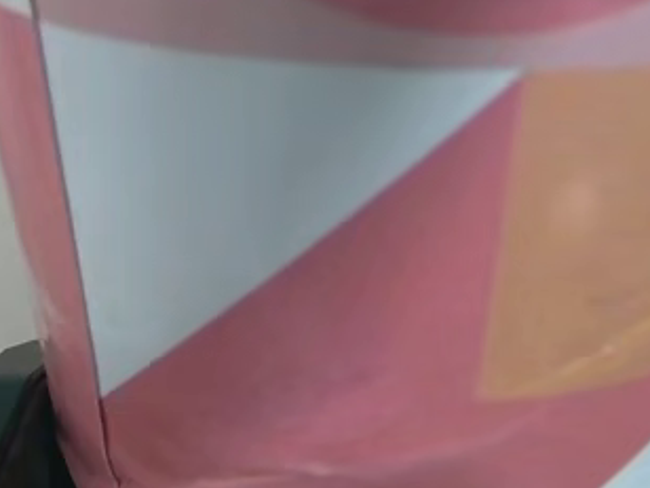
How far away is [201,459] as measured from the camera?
0.054 meters

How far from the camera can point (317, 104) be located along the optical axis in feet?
0.158

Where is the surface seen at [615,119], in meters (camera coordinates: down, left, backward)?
(-0.007, -0.017, -0.050)

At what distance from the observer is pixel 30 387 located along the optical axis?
0.223 ft

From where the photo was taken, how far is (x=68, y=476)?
7.1 centimetres

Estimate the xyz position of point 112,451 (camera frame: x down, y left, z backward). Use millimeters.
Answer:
(15, 15, -57)

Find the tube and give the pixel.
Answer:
(412, 347)

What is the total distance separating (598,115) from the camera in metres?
0.049

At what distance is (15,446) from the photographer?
2.47 inches

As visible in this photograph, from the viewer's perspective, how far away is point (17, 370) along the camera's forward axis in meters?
0.070

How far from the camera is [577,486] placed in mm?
55
